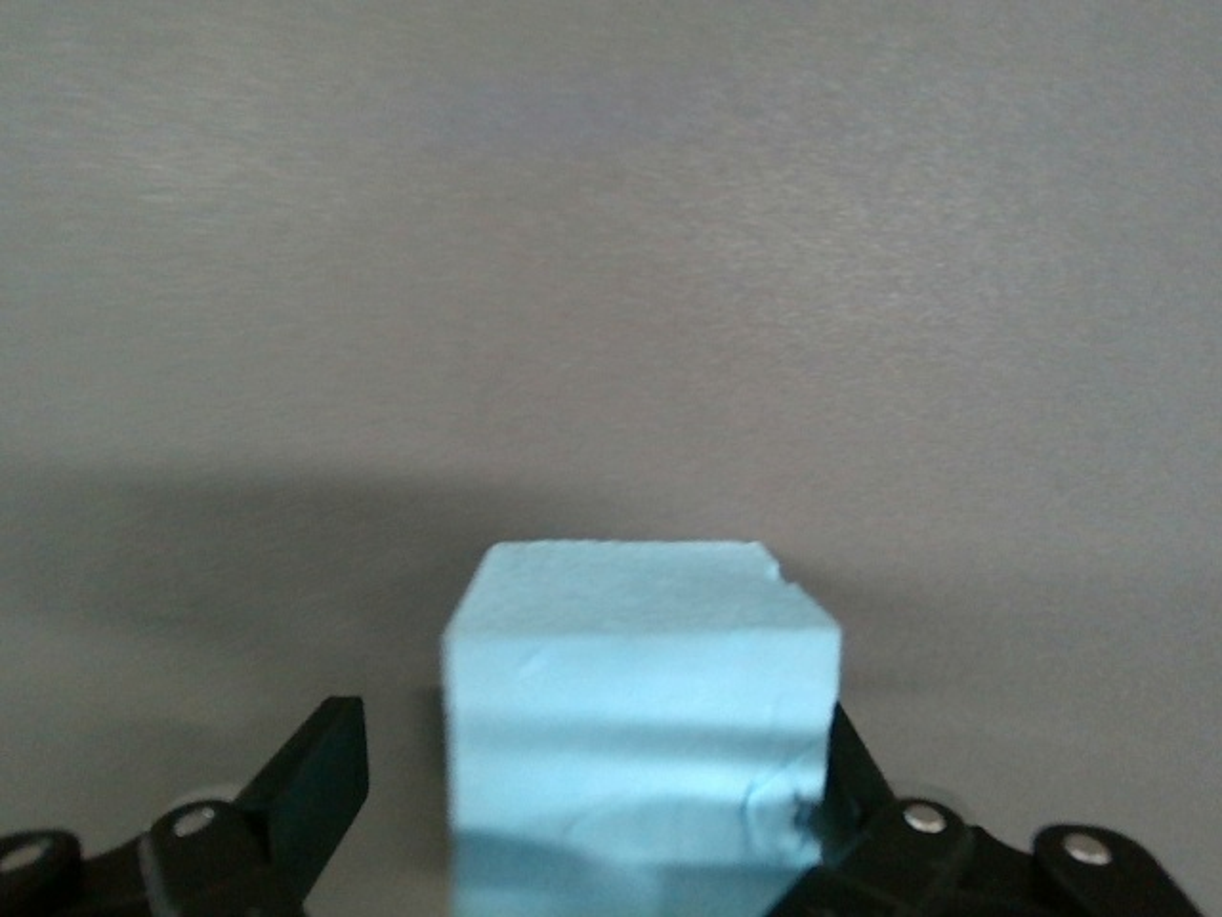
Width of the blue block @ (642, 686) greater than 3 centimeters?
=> Yes
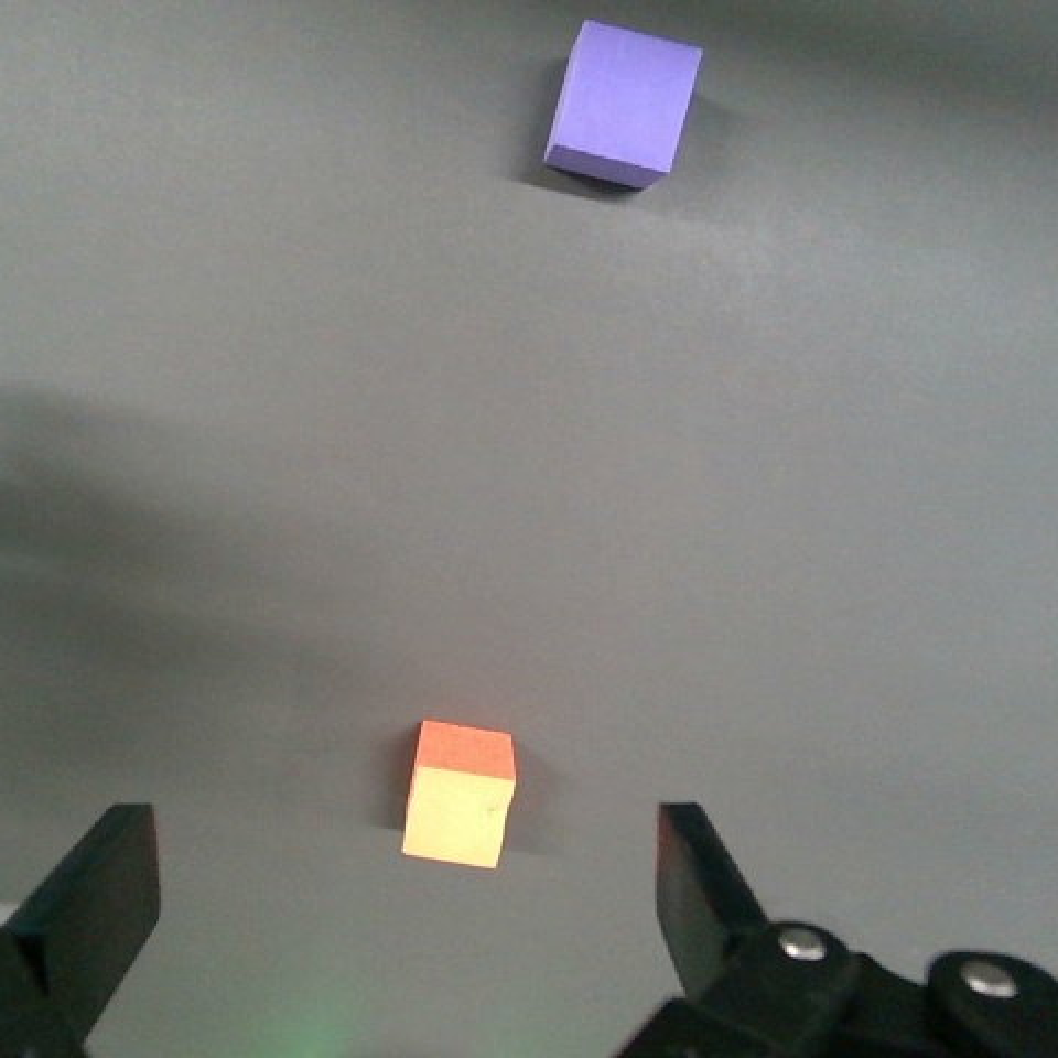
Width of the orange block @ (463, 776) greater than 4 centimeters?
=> Yes
